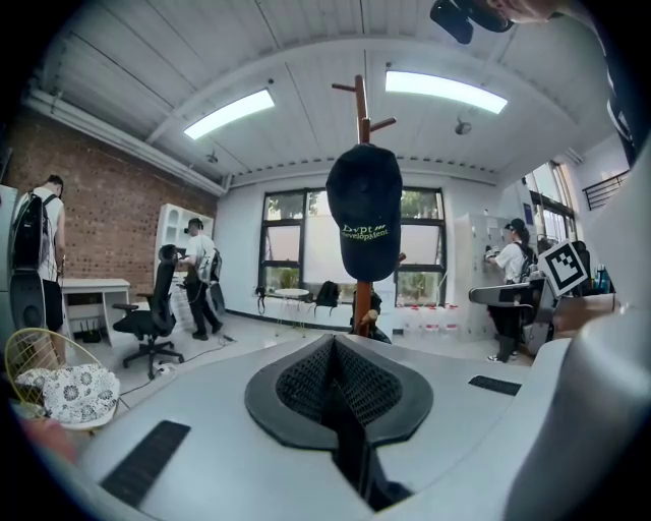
Question: The point at (412, 176) — depth?
(a) 59 cm
(b) 448 cm
(c) 228 cm
(d) 116 cm
Answer: (c) 228 cm

Question: If you measured from the camera, would the point at (346, 179) or the point at (293, 273) be closer?
(a) the point at (346, 179)
(b) the point at (293, 273)
Answer: (a) the point at (346, 179)

Question: Report the depth value at the point at (309, 321).
(a) 347 cm
(b) 240 cm
Answer: (b) 240 cm

Question: Find the distance between the point at (469, 225) and the camera.
(a) 167 cm
(b) 102 cm
Answer: (a) 167 cm

Question: what is distance of the point at (319, 175) to the camera
(a) 252 cm
(b) 405 cm
(c) 157 cm
Answer: (a) 252 cm

Question: Report the depth value at the point at (220, 231).
(a) 146 cm
(b) 284 cm
Answer: (b) 284 cm

Question: Between the point at (220, 231) and the point at (346, 179), what's the distance?
(a) 351 cm
(b) 46 cm
(c) 90 cm
(d) 178 cm
Answer: (a) 351 cm

